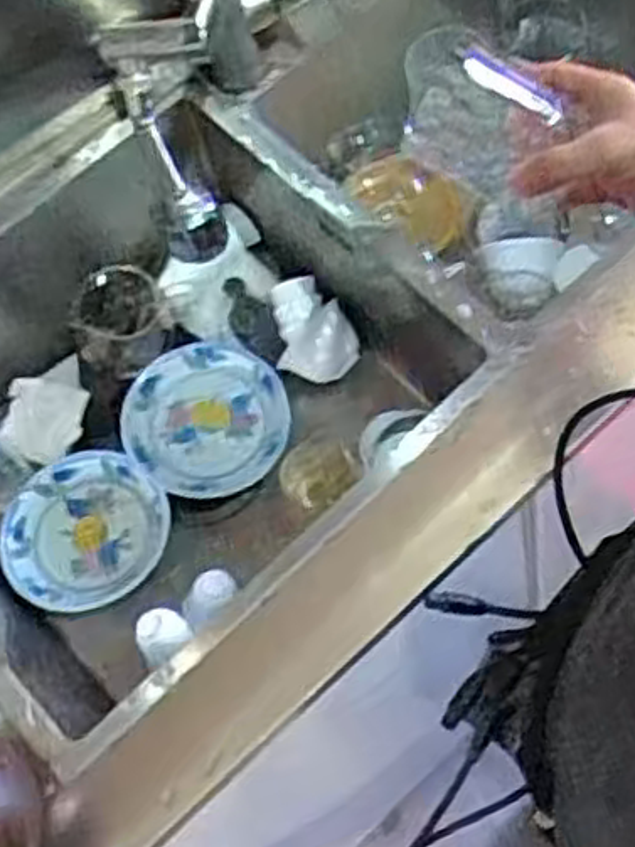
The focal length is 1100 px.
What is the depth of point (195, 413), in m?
0.987
